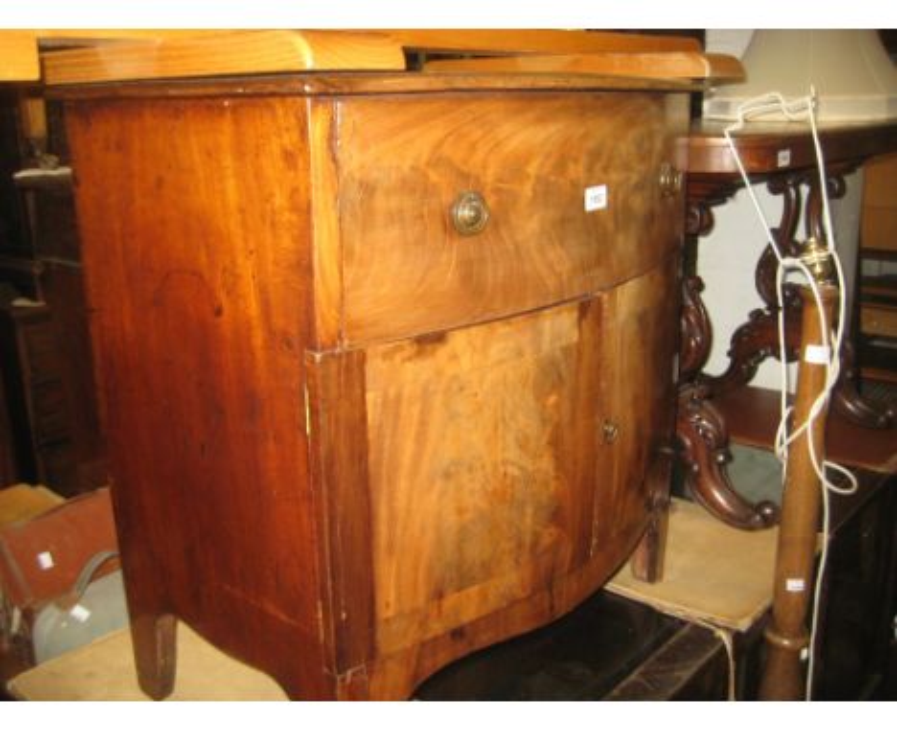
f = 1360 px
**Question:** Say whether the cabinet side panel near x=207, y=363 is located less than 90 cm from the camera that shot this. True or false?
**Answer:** False.

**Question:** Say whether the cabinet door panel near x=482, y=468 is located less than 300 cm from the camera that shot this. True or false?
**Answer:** True.

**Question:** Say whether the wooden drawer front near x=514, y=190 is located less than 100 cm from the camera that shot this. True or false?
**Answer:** False.

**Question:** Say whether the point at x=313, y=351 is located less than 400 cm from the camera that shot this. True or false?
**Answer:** True.

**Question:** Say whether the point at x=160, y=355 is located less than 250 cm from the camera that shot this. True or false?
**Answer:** True.

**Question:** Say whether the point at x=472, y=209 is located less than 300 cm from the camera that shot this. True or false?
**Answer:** True.

